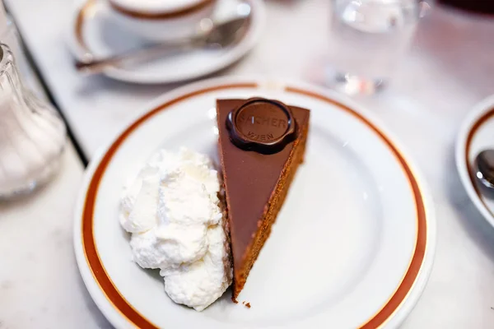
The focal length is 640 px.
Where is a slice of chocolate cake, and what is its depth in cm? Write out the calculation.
Pixel: (256, 170)
Edge pixels: (235, 300), (266, 99)
Size in pixels = sqrt((266 - 235)**2 + (300 - 99)**2) = 203 px
Physical size ~ 11.3 cm
Distance from the camera = focal length * physical size / size in pixels = 640 * 11.3 / 203 = 35.6 cm
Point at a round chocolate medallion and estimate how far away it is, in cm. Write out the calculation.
Pixel: (261, 126)
Edge pixels: (226, 124), (295, 127)
Size in pixels = sqrt((295 - 226)**2 + (127 - 124)**2) = 69 px
Physical size ~ 3.9 cm
Distance from the camera = focal length * physical size / size in pixels = 640 * 3.9 / 69 = 36.2 cm
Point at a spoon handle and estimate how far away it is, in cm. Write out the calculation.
Pixel: (135, 55)
Edge pixels: (76, 68), (201, 42)
Size in pixels = sqrt((201 - 76)**2 + (68 - 42)**2) = 128 px
Physical size ~ 8.7 cm
Distance from the camera = focal length * physical size / size in pixels = 640 * 8.7 / 128 = 43.5 cm
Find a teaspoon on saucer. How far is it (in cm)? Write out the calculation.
Pixel: (162, 48)
Edge pixels: (78, 70), (246, 24)
Size in pixels = sqrt((246 - 78)**2 + (70 - 24)**2) = 174 px
Physical size ~ 12.1 cm
Distance from the camera = focal length * physical size / size in pixels = 640 * 12.1 / 174 = 44.5 cm
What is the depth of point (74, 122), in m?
0.411
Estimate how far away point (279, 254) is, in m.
0.352
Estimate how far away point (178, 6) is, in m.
0.417
